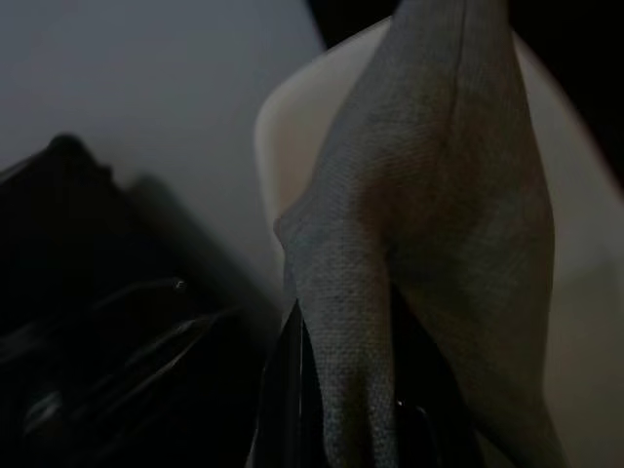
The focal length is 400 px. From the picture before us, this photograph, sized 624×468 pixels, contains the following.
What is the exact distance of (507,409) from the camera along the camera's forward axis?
94 millimetres

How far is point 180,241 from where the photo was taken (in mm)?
789

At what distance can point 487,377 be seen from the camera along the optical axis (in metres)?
0.096

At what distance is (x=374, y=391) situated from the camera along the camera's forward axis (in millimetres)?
63

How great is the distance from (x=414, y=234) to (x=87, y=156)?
0.617 metres

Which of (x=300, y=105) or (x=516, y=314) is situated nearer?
(x=516, y=314)

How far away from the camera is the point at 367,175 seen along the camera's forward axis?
0.277 ft

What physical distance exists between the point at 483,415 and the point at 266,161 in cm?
31.9

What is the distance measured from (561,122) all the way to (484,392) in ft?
1.188

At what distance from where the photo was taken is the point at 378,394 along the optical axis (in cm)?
6.3

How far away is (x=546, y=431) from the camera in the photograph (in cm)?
9.7

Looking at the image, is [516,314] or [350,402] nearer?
[350,402]

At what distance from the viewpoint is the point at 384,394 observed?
63 millimetres

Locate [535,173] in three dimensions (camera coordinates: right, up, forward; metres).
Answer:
(0.063, 0.015, 0.110)

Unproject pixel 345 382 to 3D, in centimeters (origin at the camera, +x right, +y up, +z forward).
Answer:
(0.6, -2.5, 6.3)

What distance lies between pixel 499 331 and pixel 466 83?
0.064 meters

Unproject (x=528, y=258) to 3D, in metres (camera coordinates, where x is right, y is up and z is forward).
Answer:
(0.059, -0.009, 0.106)

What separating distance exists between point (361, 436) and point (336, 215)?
0.129 ft

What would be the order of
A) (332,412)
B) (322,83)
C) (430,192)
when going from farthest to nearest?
(322,83) → (430,192) → (332,412)

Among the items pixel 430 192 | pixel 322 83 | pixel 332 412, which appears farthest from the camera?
pixel 322 83

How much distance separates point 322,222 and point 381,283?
0.018m

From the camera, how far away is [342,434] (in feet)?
0.200

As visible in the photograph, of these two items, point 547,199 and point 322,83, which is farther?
point 322,83
